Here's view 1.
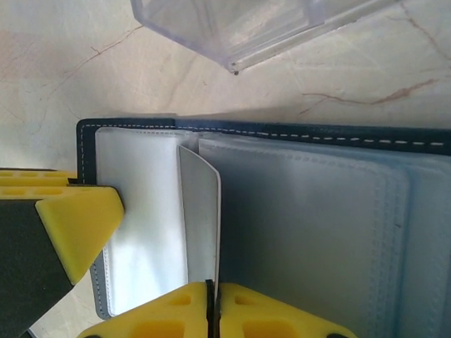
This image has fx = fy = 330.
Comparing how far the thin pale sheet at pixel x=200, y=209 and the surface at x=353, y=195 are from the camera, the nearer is the surface at x=353, y=195.
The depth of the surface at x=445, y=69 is 6.9 centimeters.
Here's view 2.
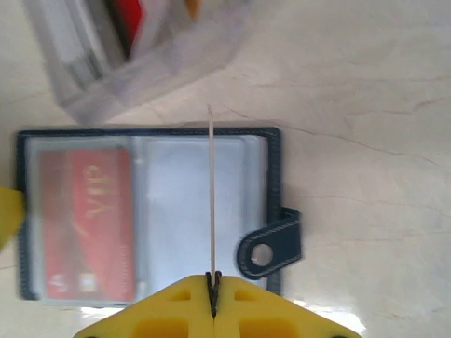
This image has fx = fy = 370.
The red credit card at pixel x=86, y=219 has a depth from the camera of 21.1 centimeters.
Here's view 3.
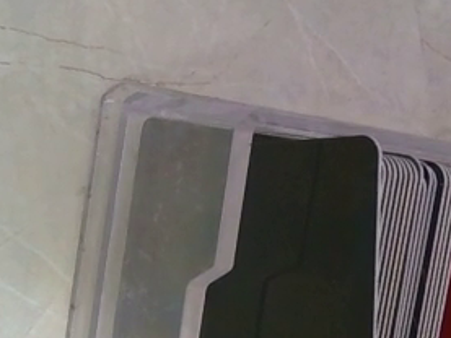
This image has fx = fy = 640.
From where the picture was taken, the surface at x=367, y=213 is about 8.3 centimeters away.
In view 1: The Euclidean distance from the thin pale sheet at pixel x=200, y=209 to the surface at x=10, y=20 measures 19.6 centimeters.
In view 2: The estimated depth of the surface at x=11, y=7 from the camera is 21.6 centimeters.
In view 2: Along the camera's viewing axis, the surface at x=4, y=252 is 22.8 centimeters out.
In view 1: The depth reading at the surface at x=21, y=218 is 10.4 centimeters.
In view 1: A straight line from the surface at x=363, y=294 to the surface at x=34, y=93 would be 21.3 centimeters long.
